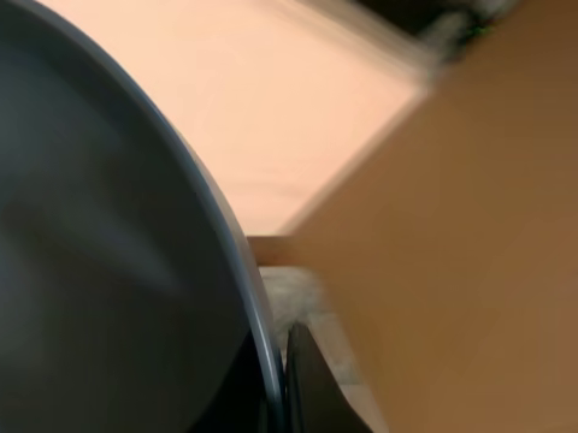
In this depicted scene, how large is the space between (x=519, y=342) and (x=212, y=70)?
1.443 ft

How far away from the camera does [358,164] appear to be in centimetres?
59.7

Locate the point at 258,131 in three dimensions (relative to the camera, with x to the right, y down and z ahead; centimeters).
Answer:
(-3.7, -10.1, 46.3)

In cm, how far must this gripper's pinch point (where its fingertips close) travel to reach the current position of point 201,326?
2.7

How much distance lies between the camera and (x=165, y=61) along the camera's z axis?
34.1 centimetres

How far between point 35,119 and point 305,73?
0.346 m

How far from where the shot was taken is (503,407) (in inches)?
17.89

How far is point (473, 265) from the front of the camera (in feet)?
1.583

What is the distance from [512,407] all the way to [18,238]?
0.513 m

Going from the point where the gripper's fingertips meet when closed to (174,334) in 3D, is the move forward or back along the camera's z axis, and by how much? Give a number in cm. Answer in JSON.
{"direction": "forward", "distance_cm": 2.2}

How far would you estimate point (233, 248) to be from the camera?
7.0 centimetres

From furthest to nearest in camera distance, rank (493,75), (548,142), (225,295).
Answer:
(493,75) > (548,142) > (225,295)

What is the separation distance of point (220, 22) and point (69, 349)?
301 millimetres

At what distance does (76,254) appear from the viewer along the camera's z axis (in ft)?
0.404

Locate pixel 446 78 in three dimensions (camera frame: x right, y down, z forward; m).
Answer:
(0.205, -0.181, 0.520)

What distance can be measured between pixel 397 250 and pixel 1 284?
48.9cm

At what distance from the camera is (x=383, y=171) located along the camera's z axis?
1.866 feet

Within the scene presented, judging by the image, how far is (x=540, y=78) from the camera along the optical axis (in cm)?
45.0

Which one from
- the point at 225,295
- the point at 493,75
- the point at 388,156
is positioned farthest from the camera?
the point at 388,156

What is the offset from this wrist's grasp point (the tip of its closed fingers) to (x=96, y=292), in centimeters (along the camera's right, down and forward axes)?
(-5.7, -1.0, 2.7)

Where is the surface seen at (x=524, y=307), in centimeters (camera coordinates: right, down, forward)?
(26.1, 10.1, 44.5)

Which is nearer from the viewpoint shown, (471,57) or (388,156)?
(471,57)

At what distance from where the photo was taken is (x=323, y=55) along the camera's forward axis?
0.419 metres

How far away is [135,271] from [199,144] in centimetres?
33.7

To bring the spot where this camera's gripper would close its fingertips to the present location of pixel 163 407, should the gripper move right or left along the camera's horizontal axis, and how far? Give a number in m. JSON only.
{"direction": "left", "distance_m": 0.033}

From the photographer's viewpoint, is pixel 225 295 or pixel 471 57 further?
pixel 471 57

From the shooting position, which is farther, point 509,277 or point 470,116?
point 470,116
